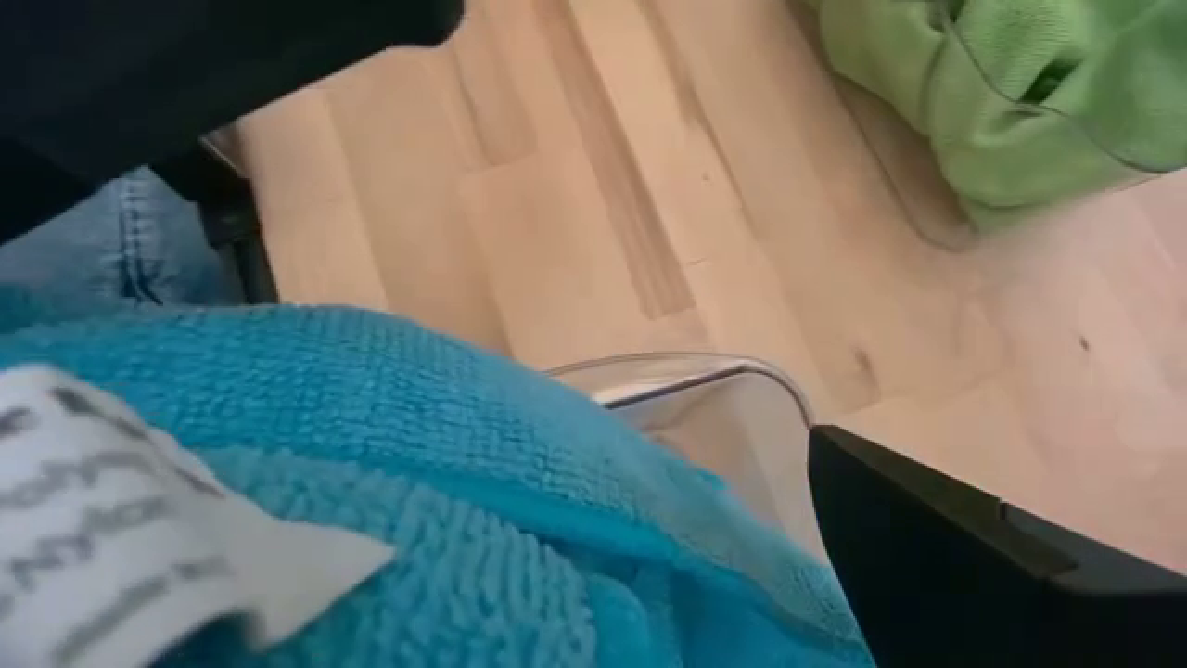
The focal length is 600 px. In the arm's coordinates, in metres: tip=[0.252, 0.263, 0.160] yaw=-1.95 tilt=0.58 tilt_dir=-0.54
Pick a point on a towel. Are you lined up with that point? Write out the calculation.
Towel: pixel (1035, 84)
Spot straight below the gripper: (582, 457)
Gap right in the image ≈ 0.212 m
Gap up in the image ≈ 0.174 m
Image right, in the arm's axes = (cos(yaw), sin(yaw)) = (cos(-1.95), sin(-1.95)) = (-0.370, -0.929)
Image up, in the arm's axes = (-sin(yaw), cos(yaw)) = (0.929, -0.370)
Move = gap right × image right + gap up × image up = 0.212 × (-0.370, -0.929) + 0.174 × (0.929, -0.370) = (0.083, -0.261) m
Target = tip + move = (0.252, 0.263) + (0.083, -0.261) = (0.335, 0.002) m
Length of the move = √(0.083² + (-0.261)²) = 0.274 m
Lined up (within 0.02 m)? 0.274 ≥ 0.02, so no
